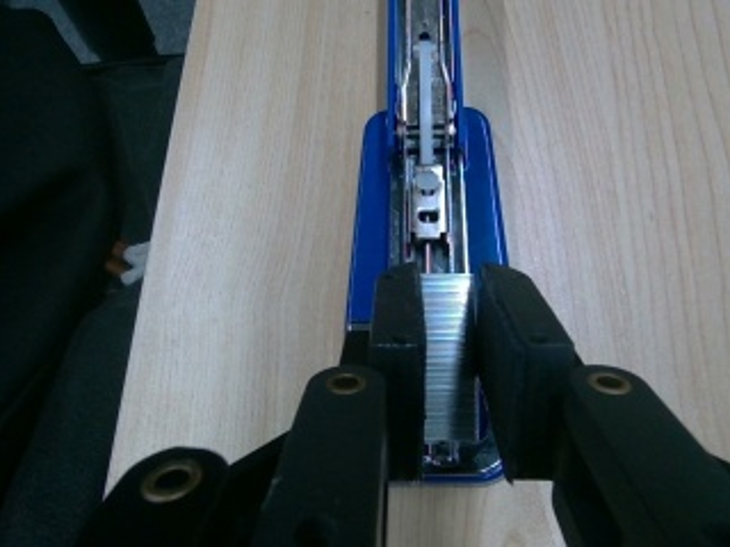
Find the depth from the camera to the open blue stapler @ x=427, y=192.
Close to 154 mm.

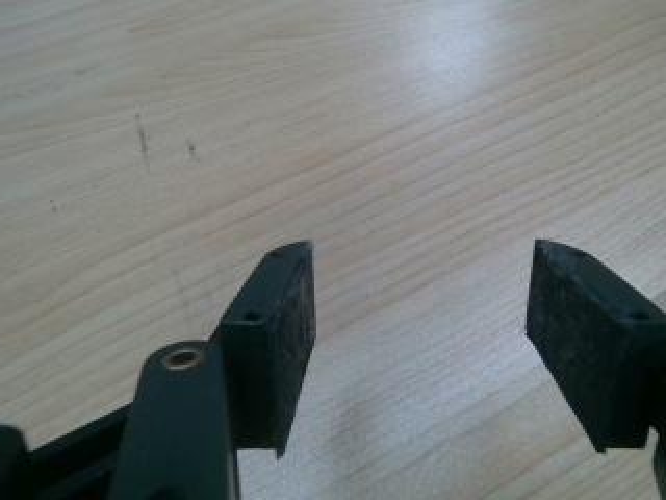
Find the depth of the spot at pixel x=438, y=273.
Close to 163 mm.

